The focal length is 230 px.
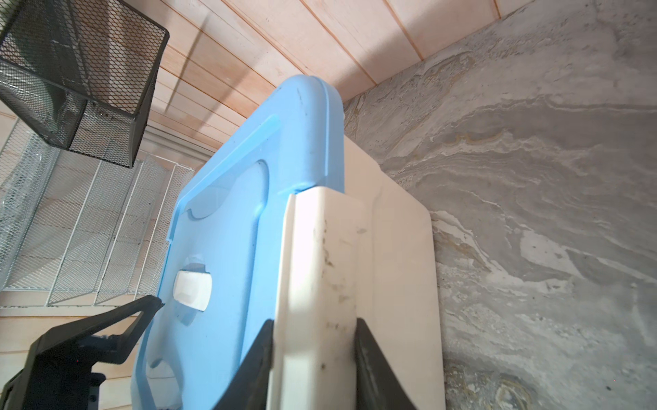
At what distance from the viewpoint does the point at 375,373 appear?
65 millimetres

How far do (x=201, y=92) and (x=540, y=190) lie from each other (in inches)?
20.60

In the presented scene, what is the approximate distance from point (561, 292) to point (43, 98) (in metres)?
0.568

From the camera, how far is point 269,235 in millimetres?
116

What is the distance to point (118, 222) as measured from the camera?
0.549 m

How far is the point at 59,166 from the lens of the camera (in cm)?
48.2

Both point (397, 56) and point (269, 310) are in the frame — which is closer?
point (269, 310)

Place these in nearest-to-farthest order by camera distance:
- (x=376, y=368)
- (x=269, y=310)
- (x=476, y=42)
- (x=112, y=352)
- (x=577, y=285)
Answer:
(x=376, y=368) → (x=269, y=310) → (x=577, y=285) → (x=112, y=352) → (x=476, y=42)

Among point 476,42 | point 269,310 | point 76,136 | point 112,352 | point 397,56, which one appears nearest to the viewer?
point 269,310

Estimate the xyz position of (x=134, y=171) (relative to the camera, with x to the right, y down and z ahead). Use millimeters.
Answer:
(-426, -67, 549)

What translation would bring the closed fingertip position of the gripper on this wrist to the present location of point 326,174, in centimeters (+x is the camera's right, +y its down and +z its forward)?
(0.7, -6.1, 0.0)

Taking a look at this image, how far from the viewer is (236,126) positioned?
0.554 metres

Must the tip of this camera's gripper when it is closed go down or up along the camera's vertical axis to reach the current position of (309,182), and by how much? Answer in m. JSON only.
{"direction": "up", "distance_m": 0.058}

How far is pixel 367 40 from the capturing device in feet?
0.931

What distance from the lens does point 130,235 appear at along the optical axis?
0.557 m

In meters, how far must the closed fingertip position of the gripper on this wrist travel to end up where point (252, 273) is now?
0.045

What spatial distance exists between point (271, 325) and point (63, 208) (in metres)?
0.664

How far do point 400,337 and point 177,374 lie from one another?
16.0 cm

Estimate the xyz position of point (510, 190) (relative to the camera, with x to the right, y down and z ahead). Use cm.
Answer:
(16.2, -0.8, 18.6)

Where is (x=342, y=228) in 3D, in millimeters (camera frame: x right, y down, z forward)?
(11, 10, 87)

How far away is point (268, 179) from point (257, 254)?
4.0 cm

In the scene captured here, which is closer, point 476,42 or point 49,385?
point 49,385

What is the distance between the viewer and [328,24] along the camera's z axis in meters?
0.277

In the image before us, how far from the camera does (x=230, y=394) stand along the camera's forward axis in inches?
2.36

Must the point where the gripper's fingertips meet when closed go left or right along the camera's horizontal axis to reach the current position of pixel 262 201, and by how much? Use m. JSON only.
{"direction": "left", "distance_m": 0.027}

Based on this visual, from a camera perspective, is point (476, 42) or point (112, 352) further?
point (476, 42)

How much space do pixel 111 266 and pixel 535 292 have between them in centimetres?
74.2
